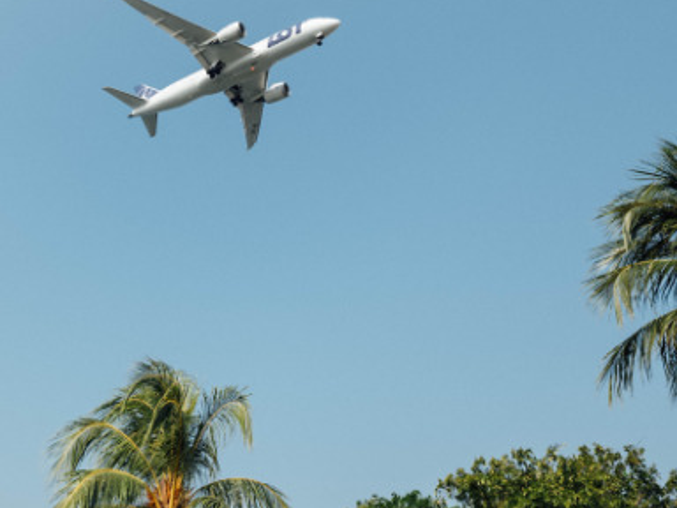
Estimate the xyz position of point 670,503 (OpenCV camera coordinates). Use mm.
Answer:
(11057, 8548, 27193)

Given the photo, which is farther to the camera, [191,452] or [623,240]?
[623,240]

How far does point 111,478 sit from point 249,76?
18.2 metres

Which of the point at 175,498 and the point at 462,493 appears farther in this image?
the point at 462,493

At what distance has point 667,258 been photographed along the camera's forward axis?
1511 cm

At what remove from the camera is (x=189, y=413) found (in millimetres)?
13784

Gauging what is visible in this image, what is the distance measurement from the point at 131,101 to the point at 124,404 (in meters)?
19.5

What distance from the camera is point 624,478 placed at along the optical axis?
27.6 m

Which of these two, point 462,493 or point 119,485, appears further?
point 462,493

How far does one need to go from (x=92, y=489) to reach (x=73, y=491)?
12.6 inches

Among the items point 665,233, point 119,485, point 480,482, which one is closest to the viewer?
point 119,485

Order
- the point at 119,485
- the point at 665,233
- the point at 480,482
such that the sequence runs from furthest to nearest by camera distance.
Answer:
the point at 480,482, the point at 665,233, the point at 119,485

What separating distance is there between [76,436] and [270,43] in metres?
16.8

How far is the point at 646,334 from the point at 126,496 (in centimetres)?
978

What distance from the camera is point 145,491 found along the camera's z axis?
497 inches

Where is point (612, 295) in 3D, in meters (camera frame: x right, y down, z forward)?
(5.01, 0.77, 14.75)

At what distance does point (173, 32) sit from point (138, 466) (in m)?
16.5

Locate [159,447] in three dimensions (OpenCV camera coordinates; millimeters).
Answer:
(-3489, 3712, 13486)

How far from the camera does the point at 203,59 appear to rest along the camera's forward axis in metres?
25.3

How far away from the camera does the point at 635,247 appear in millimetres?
16198

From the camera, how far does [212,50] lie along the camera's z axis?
2479cm

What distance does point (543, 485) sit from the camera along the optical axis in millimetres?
24211

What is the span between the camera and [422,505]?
104ft
